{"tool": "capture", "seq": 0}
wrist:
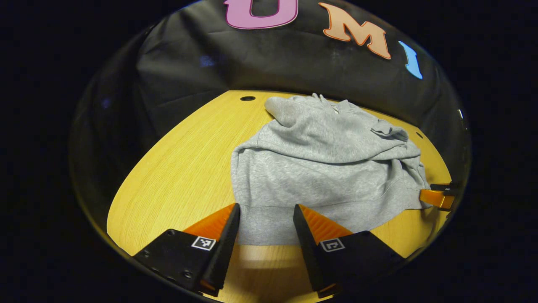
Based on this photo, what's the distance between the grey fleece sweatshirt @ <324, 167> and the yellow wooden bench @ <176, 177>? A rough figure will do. about 9 inches
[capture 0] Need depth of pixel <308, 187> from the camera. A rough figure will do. about 6 inches
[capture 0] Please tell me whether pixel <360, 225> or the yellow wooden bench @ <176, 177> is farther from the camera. the yellow wooden bench @ <176, 177>
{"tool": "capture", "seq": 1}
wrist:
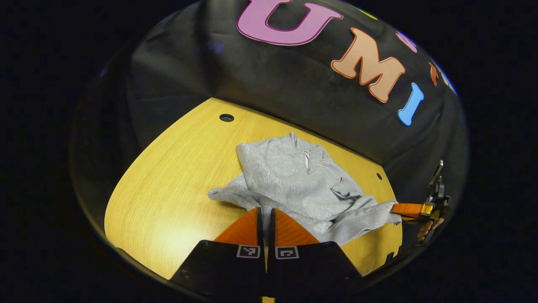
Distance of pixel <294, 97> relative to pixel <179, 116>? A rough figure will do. about 19 inches
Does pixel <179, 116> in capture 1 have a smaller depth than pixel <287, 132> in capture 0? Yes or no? no
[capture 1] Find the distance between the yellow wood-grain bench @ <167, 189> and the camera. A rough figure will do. about 8 inches
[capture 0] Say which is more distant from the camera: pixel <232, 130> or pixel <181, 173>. pixel <232, 130>
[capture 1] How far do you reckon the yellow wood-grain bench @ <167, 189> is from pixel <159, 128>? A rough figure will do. about 17 inches
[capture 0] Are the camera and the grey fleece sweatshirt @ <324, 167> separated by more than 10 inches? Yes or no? no
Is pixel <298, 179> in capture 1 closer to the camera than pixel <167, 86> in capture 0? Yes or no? yes
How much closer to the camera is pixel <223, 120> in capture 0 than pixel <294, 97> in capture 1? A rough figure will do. 5 inches
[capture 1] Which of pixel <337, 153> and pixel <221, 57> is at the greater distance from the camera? pixel <337, 153>
